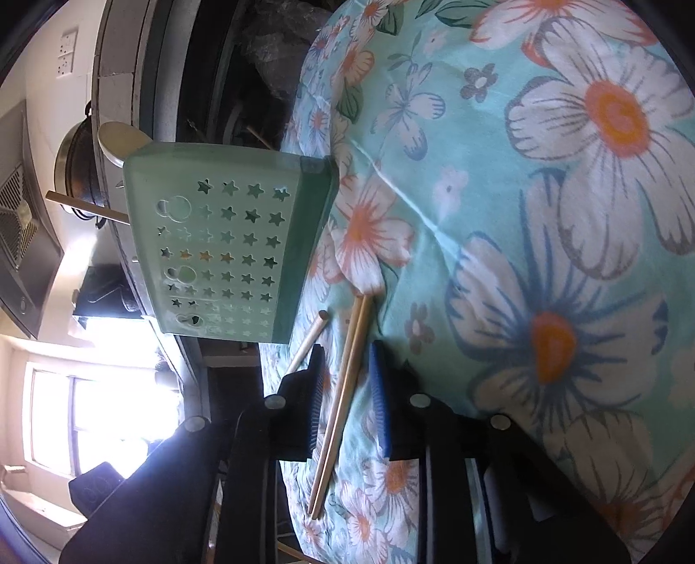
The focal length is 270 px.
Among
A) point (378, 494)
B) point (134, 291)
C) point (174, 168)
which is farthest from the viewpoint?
point (134, 291)

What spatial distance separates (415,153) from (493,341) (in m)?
0.074

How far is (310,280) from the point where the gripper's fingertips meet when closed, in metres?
0.065

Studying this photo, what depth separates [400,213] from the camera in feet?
0.338

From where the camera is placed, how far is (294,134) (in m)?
0.266

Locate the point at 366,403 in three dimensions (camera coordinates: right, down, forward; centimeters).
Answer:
(1.0, 5.6, 11.9)

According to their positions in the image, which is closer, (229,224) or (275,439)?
(275,439)

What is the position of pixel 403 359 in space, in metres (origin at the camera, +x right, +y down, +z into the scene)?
(0.023, 0.028, 0.098)

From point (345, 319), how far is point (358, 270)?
0.028 meters

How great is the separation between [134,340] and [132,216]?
161.7 cm

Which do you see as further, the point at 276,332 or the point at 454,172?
the point at 276,332

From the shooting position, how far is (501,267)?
0.062 metres

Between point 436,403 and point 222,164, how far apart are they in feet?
0.530

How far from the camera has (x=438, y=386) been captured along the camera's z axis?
8.1 cm

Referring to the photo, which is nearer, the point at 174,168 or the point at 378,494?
the point at 378,494

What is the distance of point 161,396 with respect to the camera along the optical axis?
4.324ft

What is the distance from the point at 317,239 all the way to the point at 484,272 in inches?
4.77

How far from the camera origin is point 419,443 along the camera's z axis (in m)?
0.065

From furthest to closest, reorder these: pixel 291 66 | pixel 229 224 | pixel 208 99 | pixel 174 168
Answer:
pixel 208 99 > pixel 291 66 > pixel 229 224 > pixel 174 168

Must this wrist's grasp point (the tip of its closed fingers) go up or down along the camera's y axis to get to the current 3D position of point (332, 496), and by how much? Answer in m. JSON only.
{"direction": "down", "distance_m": 0.125}

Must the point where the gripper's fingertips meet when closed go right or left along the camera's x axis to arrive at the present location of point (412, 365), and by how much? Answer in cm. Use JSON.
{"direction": "right", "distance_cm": 2.4}

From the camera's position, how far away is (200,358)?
34.42 inches

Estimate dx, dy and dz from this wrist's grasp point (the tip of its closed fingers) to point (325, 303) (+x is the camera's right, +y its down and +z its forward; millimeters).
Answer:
(-12, -27, 25)

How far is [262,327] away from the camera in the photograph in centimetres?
24.3

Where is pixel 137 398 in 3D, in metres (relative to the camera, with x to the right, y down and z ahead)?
(-1.374, 0.739, 1.257)

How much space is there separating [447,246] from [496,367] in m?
0.041

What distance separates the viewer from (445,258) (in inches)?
3.20
